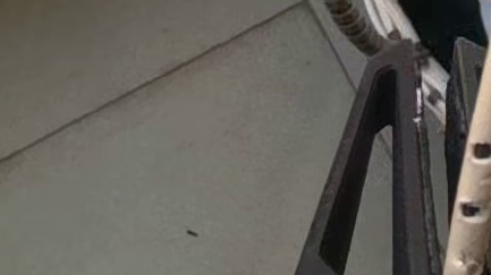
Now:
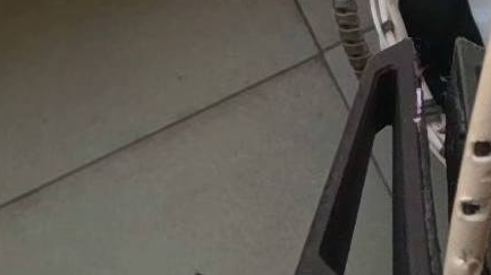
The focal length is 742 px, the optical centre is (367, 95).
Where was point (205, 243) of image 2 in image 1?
[195, 200]
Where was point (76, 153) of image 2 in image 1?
[57, 112]
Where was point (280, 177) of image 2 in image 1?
[269, 129]
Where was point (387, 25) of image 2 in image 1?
out of view
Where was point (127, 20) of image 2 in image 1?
out of view
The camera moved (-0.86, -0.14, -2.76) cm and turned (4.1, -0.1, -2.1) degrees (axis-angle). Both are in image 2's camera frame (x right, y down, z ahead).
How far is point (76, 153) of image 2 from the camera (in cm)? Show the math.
Match in image 1: (57, 112)
Lens distortion: small
Without the rotation = (57, 112) rotated by (-4.1, 0.1, 2.1) degrees = (56, 154)
Shift in x = 56 - 76 = -20 px
Pixels from centre = 56 - 367 = -311 px
Depth = (focal length × move right - pixels from centre × move ahead) / shift = (742 × (-0.86) - (-311) × (-2.76)) / (-20) = (-638.12 - 858.36) / (-20) = -1496.48 / (-20) = 74.8 cm
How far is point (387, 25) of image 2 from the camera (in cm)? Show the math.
Match in image 1: out of view, so can't triangulate
Depth by eye ≈ 44.4 cm
